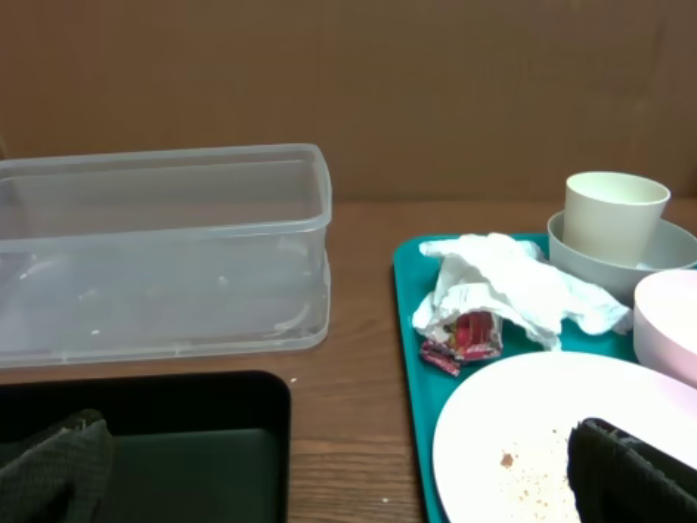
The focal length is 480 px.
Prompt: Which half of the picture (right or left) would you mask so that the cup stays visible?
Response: left

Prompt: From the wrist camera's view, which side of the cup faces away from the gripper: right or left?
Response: right

